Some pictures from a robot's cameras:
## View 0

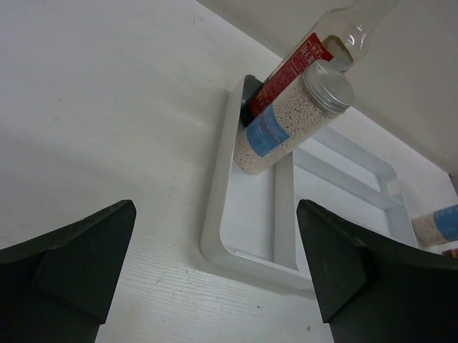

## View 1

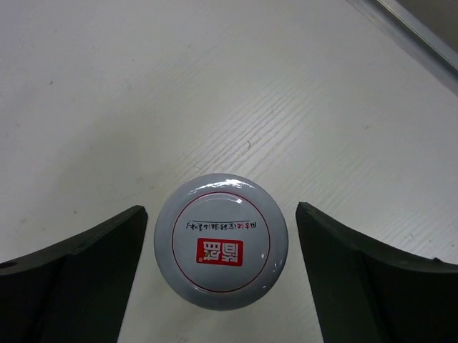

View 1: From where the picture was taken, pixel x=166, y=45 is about 9.5 in away.
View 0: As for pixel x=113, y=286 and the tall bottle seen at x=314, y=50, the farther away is the tall bottle seen at x=314, y=50.
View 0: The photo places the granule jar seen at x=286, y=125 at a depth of 11.6 in.
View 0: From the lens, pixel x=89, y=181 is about 10.2 in away.
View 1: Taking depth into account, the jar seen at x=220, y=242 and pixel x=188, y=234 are 0.6 in apart.
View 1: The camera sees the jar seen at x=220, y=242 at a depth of 4.9 in.
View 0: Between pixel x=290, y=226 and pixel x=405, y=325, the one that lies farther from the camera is pixel x=290, y=226.
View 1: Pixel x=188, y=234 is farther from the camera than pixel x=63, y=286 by 2.0 in.
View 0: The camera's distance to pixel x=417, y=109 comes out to 26.1 in.
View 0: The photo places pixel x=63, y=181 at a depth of 9.7 in.
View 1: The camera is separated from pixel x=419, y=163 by 8.4 in.
